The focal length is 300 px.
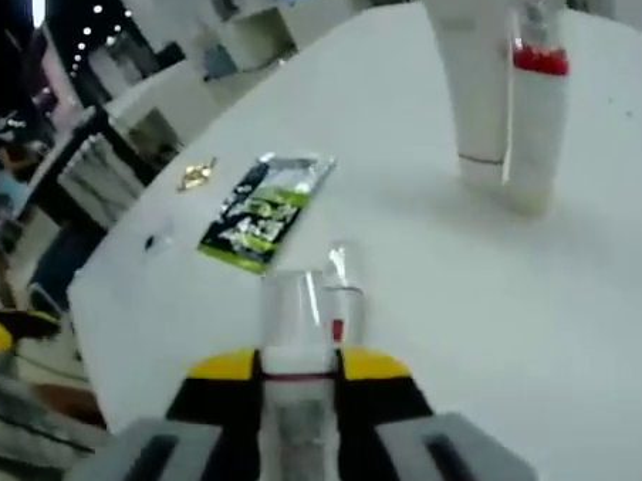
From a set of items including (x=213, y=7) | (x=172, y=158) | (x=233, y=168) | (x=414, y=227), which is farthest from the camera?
(x=213, y=7)

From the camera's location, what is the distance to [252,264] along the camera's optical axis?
27.4 cm

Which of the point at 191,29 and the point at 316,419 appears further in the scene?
the point at 191,29

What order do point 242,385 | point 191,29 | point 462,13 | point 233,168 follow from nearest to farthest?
1. point 242,385
2. point 462,13
3. point 233,168
4. point 191,29

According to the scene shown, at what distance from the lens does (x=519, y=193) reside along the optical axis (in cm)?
19.5

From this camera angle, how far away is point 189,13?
10.191ft

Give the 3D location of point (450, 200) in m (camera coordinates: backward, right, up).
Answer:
(-0.243, 0.115, 0.033)

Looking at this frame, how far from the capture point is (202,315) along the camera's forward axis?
0.27m

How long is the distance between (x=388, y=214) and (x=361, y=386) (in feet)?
0.64

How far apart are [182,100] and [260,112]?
1.61 m

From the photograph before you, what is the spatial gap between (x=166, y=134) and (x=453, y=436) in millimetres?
2222

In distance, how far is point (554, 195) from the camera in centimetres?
20.1

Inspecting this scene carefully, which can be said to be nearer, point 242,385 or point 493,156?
point 242,385

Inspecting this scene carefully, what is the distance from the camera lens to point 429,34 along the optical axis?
479 mm

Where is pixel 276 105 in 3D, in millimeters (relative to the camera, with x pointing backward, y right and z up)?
(-481, -77, 237)

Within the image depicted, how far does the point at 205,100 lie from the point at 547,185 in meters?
2.13

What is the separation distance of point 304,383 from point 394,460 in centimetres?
5.4

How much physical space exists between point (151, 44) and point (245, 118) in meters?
4.81

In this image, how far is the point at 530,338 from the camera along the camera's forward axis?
0.16 meters

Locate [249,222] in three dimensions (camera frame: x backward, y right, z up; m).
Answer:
(-0.308, -0.076, 0.019)

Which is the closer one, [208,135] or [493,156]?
[493,156]

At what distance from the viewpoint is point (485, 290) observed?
193 mm

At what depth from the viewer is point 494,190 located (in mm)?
223
